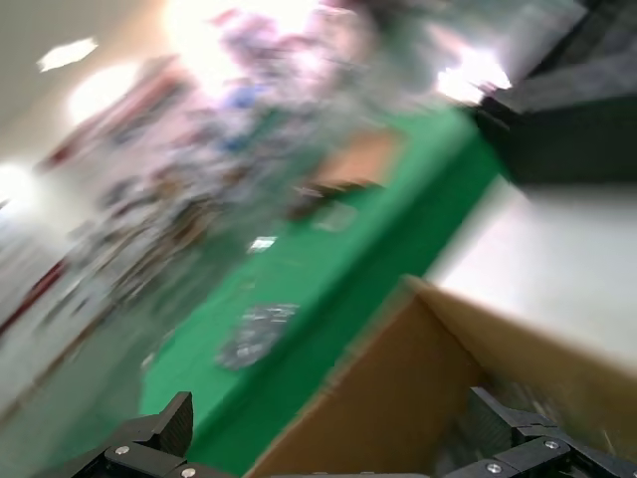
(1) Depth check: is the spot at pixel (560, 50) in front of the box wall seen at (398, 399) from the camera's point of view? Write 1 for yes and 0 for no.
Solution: 0
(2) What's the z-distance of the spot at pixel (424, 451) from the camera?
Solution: Maybe 35.5 centimeters.
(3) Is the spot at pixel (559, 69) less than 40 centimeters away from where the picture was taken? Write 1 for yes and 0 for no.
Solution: 0
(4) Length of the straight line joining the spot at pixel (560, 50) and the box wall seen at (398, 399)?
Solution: That's roughly 51.3 centimeters.
